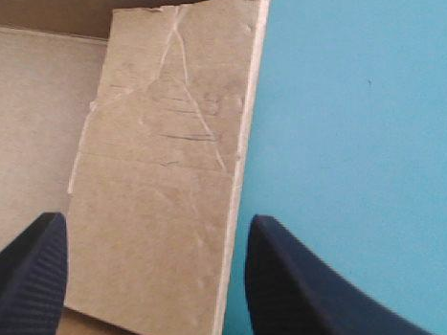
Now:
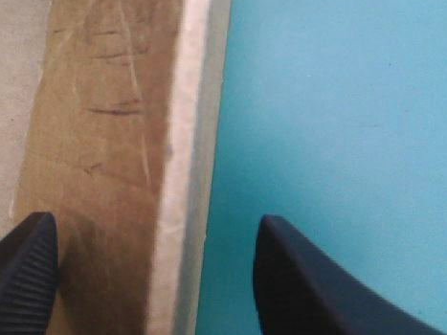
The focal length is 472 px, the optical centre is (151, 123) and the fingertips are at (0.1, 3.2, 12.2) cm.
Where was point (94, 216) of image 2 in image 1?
[177, 185]
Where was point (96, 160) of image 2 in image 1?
[172, 160]
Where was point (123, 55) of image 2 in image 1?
[193, 112]
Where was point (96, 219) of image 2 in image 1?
[179, 186]
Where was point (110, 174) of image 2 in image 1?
[188, 166]
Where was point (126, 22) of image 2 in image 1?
[193, 98]
